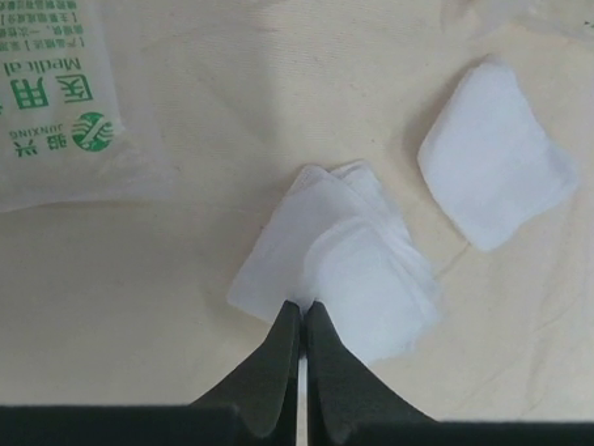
point (147, 348) depth (centimeters) ... 15.9
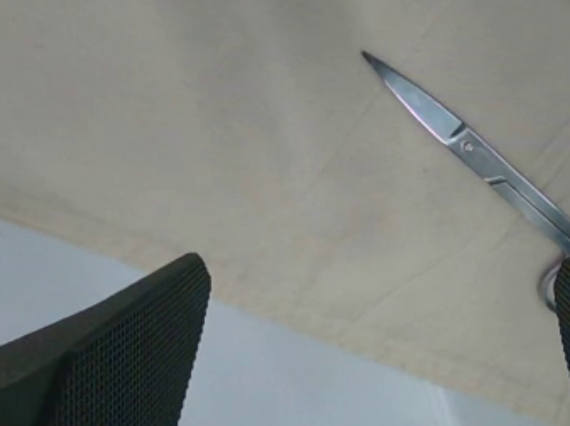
point (487, 0) depth (centimeters) ... 19.4
